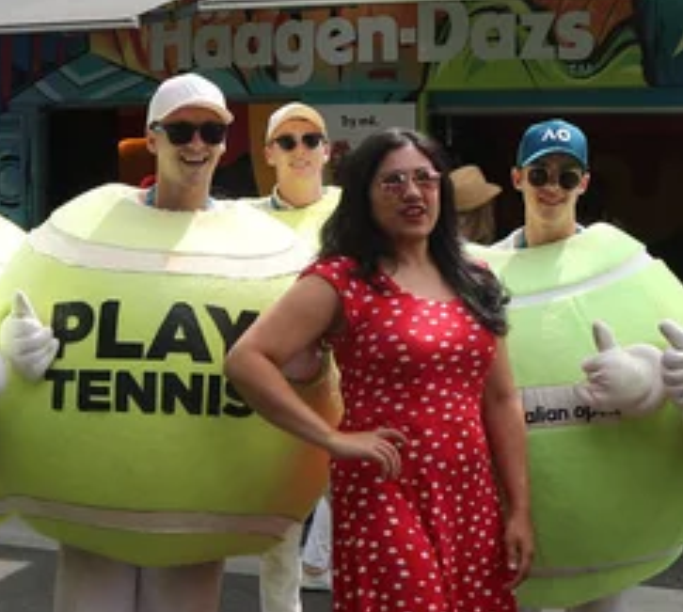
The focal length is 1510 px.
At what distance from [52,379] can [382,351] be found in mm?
804

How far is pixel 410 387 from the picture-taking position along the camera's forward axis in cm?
346

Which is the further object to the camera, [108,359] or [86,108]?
[86,108]

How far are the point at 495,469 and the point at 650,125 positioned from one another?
8.51 meters

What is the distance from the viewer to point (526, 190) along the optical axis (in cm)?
398

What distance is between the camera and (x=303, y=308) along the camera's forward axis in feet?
11.3

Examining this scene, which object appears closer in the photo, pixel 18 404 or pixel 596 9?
pixel 18 404

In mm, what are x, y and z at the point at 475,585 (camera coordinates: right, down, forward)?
(309, 646, 3520)

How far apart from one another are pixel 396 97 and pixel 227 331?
765cm

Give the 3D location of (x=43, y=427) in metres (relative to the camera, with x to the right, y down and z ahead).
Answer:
(-0.72, 0.29, 3.62)

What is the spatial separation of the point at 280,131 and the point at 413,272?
1.94 m

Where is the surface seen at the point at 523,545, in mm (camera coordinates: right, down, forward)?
(428, 565, 3587)

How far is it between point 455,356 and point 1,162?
9.56m

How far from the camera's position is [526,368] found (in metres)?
3.73

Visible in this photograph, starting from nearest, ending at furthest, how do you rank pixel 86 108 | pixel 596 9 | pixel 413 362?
pixel 413 362 → pixel 596 9 → pixel 86 108

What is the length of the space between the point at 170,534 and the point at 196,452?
239 millimetres

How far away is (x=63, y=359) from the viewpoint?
11.8ft

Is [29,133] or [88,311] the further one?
[29,133]

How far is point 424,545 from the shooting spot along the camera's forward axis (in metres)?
3.44

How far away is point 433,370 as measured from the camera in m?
3.46

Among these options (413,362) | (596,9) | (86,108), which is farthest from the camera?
(86,108)

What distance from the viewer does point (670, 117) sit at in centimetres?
1092

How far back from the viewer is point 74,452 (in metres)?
3.60
